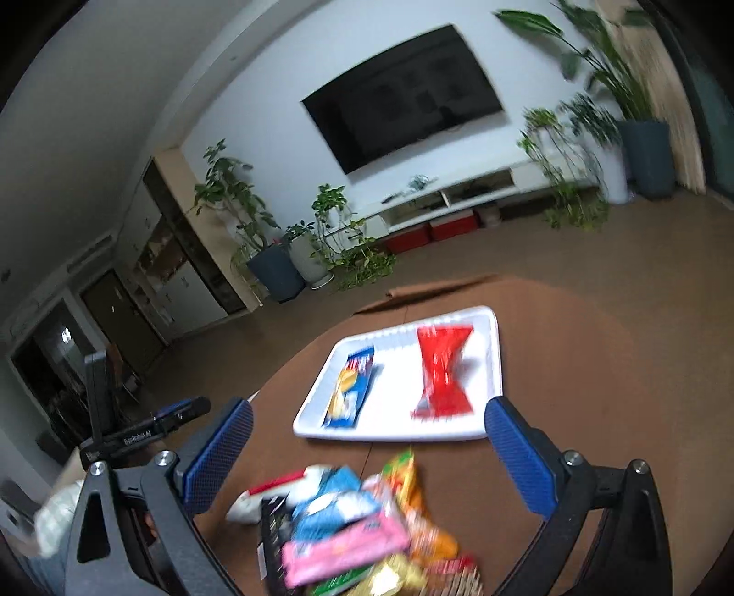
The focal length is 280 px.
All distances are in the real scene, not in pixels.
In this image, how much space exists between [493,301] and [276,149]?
7.069 ft

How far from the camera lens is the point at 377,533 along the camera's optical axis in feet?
0.550

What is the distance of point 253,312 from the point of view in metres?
2.588

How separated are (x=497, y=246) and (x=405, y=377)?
1310 millimetres

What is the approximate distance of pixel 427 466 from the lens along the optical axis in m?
0.236

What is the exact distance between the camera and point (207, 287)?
2.624m

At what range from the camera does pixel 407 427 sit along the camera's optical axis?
280 mm

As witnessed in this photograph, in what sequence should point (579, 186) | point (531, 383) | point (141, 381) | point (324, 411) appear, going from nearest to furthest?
1. point (531, 383)
2. point (324, 411)
3. point (579, 186)
4. point (141, 381)

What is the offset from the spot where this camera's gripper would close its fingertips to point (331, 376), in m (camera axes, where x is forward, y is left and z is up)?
(0.270, 0.055, -0.051)

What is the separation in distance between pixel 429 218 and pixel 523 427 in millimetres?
1785

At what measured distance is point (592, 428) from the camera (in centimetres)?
17.3

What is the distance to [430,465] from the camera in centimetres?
23.6

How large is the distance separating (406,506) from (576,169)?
1.744 m

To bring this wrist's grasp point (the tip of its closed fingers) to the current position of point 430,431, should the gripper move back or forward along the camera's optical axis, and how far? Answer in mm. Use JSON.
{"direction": "forward", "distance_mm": 109}

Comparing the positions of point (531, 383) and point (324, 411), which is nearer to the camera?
point (531, 383)

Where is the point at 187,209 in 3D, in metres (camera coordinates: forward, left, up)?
(2.104, 1.705, 1.011)

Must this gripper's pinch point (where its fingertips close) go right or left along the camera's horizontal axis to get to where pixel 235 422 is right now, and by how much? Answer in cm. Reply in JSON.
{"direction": "left", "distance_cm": 4.9}

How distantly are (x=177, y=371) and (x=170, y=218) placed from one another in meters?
1.613

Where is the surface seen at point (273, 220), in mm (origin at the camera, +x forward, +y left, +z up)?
(2123, 783, 788)

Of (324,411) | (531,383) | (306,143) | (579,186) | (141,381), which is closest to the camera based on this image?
(531,383)

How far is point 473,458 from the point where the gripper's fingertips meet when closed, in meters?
0.161

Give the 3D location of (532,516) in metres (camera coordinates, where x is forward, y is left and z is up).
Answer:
(0.147, -0.127, -0.155)

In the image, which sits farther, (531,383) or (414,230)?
(414,230)

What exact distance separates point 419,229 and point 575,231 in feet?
3.313

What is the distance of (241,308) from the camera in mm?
2702

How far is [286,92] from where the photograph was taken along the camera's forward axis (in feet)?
5.020
